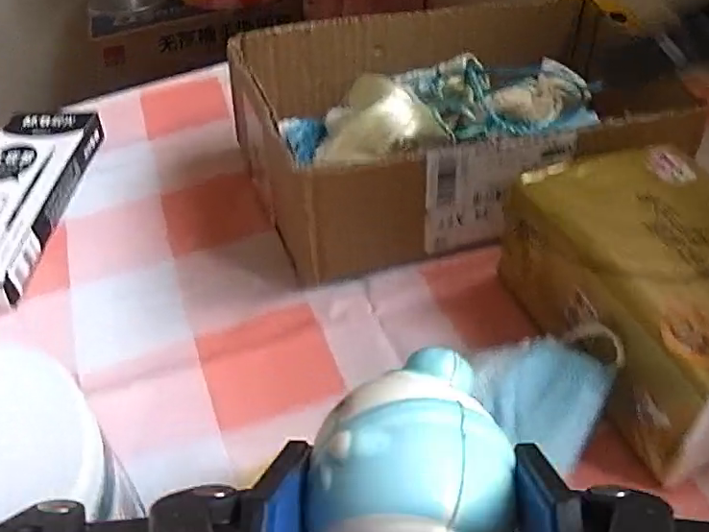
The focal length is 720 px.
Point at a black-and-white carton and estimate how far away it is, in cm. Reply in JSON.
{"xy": [8, 211], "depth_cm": 34.0}
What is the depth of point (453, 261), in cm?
34.9
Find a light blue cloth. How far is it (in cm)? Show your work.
Position in the image: (546, 399)
Edges: (471, 355), (597, 423)
Size in pixels = sqrt((597 - 471)^2 + (423 - 355)^2) = 143 px
True size: about 5.4 cm
Depth = focal length * true size / size in pixels = 720 * 5.4 / 143 = 27.2 cm
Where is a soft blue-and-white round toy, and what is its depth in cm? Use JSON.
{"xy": [408, 497], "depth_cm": 12.0}
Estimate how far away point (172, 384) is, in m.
0.293
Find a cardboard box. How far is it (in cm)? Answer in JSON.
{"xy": [364, 211], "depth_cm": 30.7}
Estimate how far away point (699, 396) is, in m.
0.225
